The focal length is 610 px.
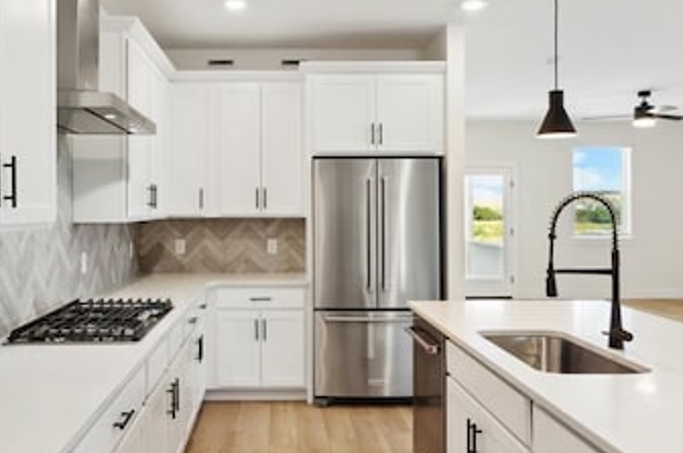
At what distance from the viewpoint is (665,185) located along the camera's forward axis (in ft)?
31.8

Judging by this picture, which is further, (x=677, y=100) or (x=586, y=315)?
(x=677, y=100)

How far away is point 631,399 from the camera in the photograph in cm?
166

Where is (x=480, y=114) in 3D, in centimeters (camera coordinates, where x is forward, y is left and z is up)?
(877, -193, 159)

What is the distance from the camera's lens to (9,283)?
2420 mm

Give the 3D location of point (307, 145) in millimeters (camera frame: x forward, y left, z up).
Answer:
(4345, 256, 589)

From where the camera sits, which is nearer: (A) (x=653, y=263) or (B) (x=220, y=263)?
(B) (x=220, y=263)

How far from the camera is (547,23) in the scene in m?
4.55

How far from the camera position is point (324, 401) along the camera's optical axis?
438cm

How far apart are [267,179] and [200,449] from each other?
1988 mm

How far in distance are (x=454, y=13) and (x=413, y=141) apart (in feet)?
2.98

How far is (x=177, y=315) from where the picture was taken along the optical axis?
9.69 feet

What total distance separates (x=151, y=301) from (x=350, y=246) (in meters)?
1.61

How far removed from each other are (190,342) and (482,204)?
680cm

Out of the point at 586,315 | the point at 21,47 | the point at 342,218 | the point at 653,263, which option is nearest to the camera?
the point at 21,47

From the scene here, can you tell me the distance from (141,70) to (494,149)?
6.81 metres

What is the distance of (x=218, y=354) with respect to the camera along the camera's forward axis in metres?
4.40

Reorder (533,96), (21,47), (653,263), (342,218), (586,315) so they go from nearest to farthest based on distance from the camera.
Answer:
1. (21,47)
2. (586,315)
3. (342,218)
4. (533,96)
5. (653,263)

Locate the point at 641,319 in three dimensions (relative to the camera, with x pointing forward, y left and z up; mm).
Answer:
(2790, -1293, -405)

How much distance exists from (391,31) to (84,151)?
8.02 feet

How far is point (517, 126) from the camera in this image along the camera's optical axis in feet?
30.9

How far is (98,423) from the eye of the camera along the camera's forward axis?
5.27 ft

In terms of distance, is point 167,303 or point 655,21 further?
point 655,21
